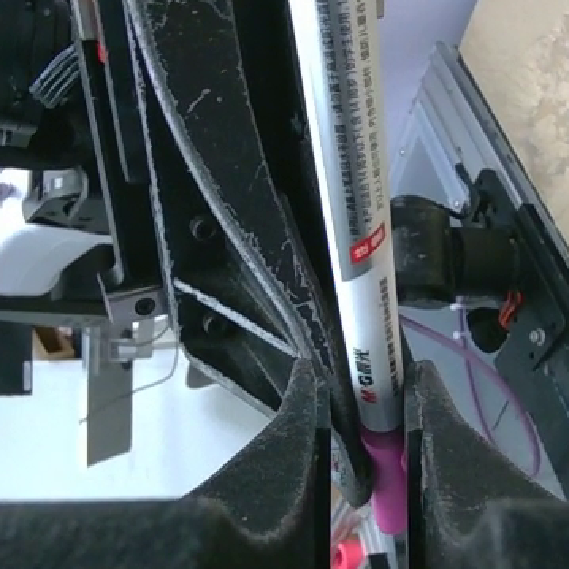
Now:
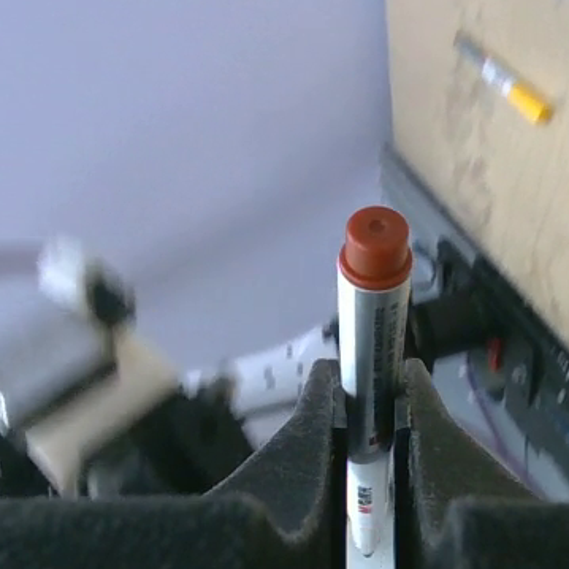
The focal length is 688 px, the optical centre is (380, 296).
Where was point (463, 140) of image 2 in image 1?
[567, 78]
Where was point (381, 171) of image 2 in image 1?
[428, 69]
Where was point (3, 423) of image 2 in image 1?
moved
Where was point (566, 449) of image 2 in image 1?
[563, 425]
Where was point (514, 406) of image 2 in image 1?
[509, 362]
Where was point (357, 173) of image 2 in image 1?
[394, 60]
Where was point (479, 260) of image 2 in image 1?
[527, 206]
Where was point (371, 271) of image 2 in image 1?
moved
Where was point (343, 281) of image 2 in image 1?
moved
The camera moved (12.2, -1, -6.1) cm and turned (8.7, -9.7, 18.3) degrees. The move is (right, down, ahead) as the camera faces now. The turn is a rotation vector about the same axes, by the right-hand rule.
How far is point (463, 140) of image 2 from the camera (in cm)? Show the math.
Same point in image 1: (567, 78)
Lens distortion: small
With the camera's turn undone = (567, 78) rotated by (-8.7, 9.7, -18.3) degrees = (622, 113)
Shift in x = 622 − 463 = 159 px
Pixels from centre = 622 − 380 = 242 px
Depth = (focal length × move right − pixels from centre × move ahead) ÷ shift = (688 × 12.2 − 242 × (-6.1)) ÷ 159 = (8393.6 − (-1476.2)) ÷ 159 = 9869.8 ÷ 159 = 62.1 cm
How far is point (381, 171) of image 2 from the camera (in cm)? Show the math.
Same point in image 1: (428, 69)
Lens distortion: small
With the camera's turn undone = (428, 69) rotated by (-8.7, 9.7, -18.3) degrees = (485, 154)
Shift in x = 485 − 381 = 104 px
Pixels from centre = 485 − 380 = 105 px
Depth = (focal length × move right − pixels from centre × move ahead) ÷ shift = (688 × 12.2 − 105 × (-6.1)) ÷ 104 = (8393.6 − (-640.5)) ÷ 104 = 9034.1 ÷ 104 = 86.9 cm
